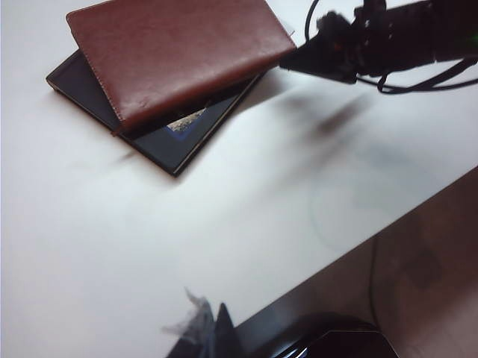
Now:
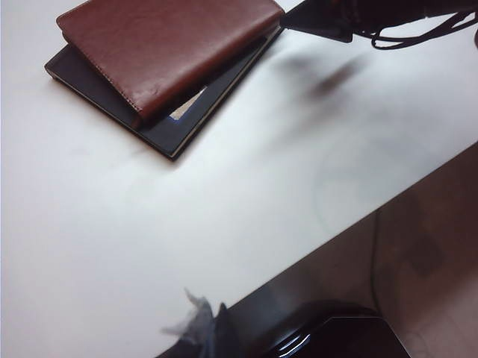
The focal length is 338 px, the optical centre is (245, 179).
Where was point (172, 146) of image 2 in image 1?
[175, 162]
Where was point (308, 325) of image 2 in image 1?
[306, 337]
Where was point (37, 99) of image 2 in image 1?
[37, 111]
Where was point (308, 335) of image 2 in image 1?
[306, 348]
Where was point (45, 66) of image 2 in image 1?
[47, 78]
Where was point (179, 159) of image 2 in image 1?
[181, 176]
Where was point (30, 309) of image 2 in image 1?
[25, 329]
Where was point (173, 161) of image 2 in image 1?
[175, 177]
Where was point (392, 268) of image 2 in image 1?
[391, 281]
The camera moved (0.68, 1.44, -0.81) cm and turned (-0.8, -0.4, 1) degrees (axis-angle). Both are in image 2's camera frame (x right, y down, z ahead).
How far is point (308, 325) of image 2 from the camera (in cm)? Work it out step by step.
Match in image 1: (306, 337)
Lens distortion: small
Corrected for the turn = (306, 337) rotated by (0.8, 0.4, -1) degrees = (311, 330)
Parallax in y = 330 − 325 = 5 px, too small to triangulate
Depth by eye ≈ 101.5 cm
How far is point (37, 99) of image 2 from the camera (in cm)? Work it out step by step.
Match in image 1: (37, 111)
Lens distortion: small
Corrected for the turn = (37, 111) rotated by (0.8, 0.4, -1) degrees = (38, 110)
Parallax in y = 110 − 99 = 11 px
Pixels from centre = 110 − 179 = -69 px
Depth = (focal length × move down − pixels from centre × move ahead) ÷ parallax = (338 × 1.44 − (-69) × (-0.81)) ÷ 11 = (486.72 − 55.89) ÷ 11 = 430.83 ÷ 11 = 39.2 cm
